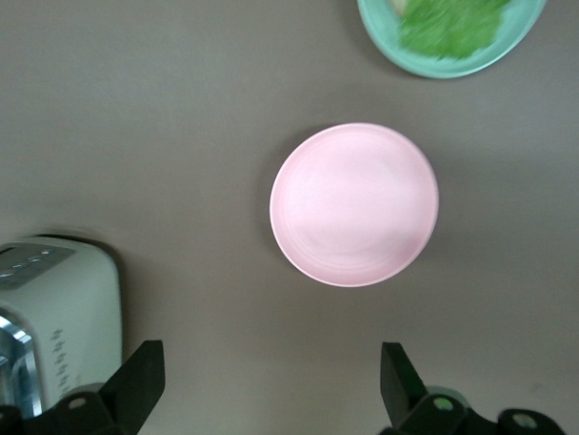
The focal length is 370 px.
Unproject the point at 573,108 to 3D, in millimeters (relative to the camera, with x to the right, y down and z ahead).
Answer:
(335, -128, 428)

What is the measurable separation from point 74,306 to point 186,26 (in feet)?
1.067

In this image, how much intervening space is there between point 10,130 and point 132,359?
43.7 cm

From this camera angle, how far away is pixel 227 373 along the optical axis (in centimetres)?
52.5

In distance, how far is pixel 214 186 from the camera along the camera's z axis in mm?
455

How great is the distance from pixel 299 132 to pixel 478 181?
9.04 inches

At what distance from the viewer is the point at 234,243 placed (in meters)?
0.474

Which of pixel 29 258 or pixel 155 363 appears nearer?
pixel 155 363

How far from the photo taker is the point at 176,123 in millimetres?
436

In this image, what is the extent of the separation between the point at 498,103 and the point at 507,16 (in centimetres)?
8.9

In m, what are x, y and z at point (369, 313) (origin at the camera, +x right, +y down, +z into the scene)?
(0.110, 0.131, 0.499)

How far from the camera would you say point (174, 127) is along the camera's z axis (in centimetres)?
43.7

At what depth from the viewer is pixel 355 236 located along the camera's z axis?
467mm

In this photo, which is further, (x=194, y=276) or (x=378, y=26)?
(x=194, y=276)

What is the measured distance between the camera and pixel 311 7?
1.321ft

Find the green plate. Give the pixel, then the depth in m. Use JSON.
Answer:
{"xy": [418, 63], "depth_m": 0.407}

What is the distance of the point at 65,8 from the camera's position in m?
0.405

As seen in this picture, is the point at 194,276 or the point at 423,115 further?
the point at 194,276
